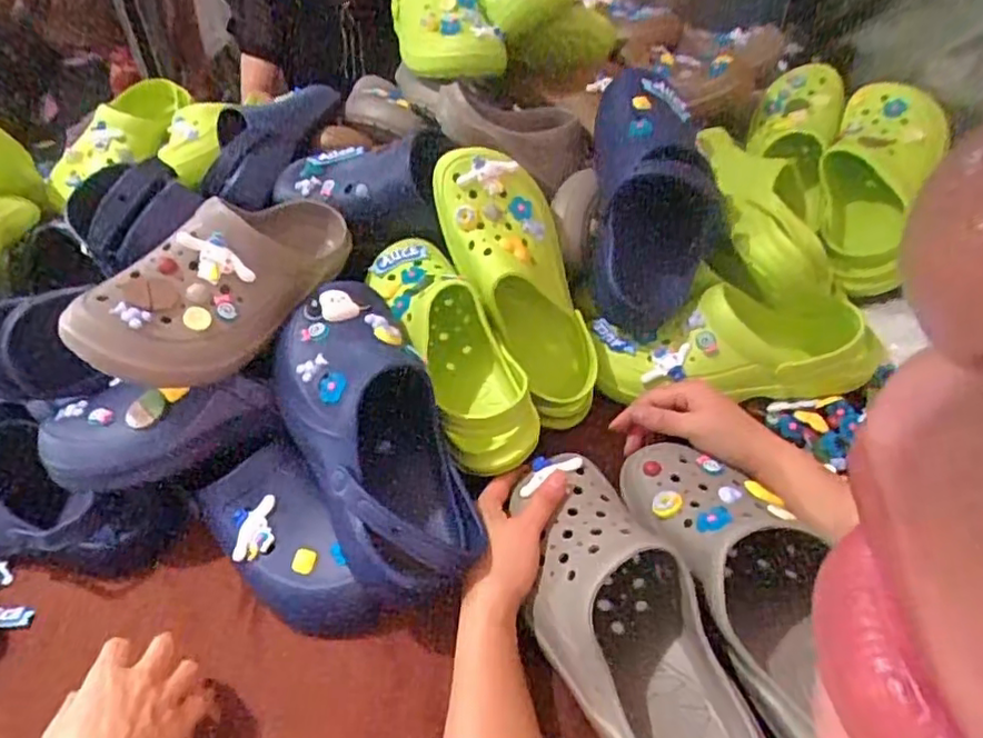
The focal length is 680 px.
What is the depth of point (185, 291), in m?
0.563
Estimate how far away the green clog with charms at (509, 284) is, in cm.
67.9
